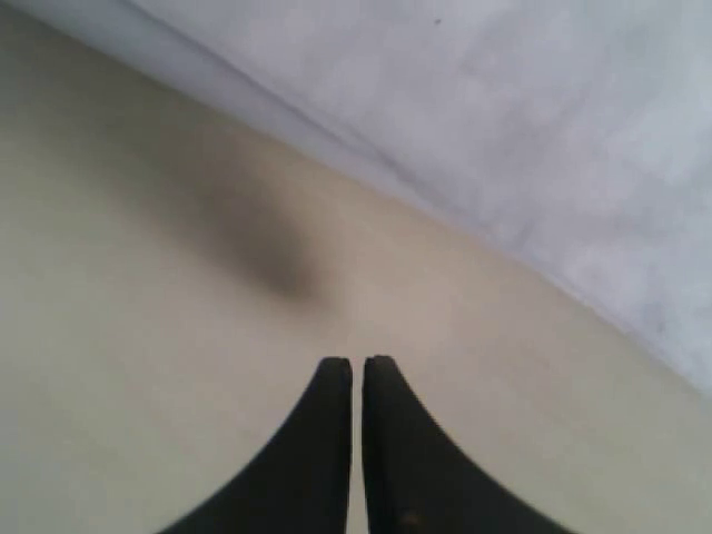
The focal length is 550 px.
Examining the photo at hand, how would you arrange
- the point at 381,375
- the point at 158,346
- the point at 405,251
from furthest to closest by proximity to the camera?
the point at 158,346 → the point at 405,251 → the point at 381,375

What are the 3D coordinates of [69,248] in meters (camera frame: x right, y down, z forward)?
(-0.088, 0.001, 0.171)

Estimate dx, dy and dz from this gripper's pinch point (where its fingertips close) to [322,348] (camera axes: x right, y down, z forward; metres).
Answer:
(-0.010, -0.005, 0.033)

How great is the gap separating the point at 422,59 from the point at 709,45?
0.177 ft

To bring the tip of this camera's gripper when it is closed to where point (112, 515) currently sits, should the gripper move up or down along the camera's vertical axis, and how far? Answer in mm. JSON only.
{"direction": "down", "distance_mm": 62}

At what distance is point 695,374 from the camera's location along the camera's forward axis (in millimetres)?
127

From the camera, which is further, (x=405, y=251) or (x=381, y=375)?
(x=405, y=251)

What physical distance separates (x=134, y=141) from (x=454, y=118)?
88 mm

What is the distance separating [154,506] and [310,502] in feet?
0.492

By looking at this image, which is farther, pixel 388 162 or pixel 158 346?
pixel 158 346

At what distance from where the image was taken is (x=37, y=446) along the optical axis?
0.648 ft

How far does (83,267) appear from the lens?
0.171m

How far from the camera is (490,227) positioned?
12.6 centimetres

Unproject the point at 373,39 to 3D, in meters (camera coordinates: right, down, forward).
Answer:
(0.004, -0.045, 0.120)

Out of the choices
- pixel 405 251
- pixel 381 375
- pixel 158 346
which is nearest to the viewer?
pixel 381 375

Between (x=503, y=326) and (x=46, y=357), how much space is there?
148 mm

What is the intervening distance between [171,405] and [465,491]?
129 millimetres

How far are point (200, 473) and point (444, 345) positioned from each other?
9.5 centimetres

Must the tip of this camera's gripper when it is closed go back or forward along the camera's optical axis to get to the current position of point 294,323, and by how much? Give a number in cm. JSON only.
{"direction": "forward", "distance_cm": 3.3}

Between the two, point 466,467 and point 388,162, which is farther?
point 388,162

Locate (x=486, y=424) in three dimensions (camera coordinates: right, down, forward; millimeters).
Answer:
(35, 47, 146)

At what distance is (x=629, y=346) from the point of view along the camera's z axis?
0.425 feet

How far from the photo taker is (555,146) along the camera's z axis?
4.56 inches

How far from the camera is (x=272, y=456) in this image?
3.08 inches

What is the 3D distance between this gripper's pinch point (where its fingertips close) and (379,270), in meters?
0.034

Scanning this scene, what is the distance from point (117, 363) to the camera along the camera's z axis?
0.176 meters

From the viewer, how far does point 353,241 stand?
0.459 feet
